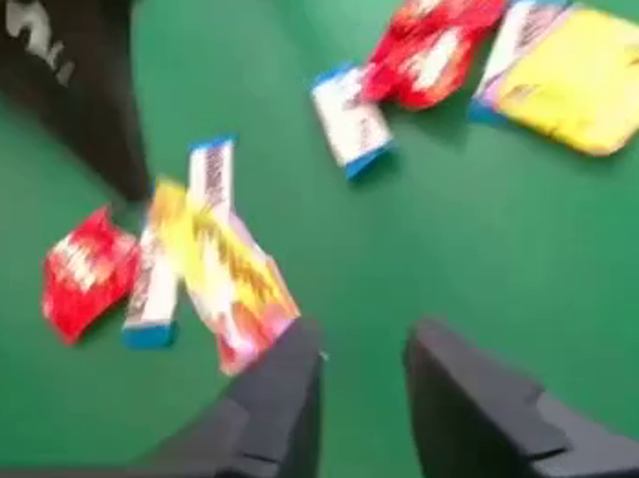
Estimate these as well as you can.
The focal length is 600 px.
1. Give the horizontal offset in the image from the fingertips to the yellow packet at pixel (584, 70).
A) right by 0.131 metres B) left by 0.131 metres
A
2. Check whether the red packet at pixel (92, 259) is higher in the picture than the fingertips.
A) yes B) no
A
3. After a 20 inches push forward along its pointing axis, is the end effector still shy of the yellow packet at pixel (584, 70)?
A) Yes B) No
B
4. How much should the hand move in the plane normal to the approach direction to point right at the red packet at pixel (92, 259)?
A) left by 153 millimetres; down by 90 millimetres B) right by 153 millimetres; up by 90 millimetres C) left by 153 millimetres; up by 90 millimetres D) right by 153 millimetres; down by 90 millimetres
A
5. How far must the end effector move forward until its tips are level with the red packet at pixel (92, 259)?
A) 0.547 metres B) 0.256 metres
B
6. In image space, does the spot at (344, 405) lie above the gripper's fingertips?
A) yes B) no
B
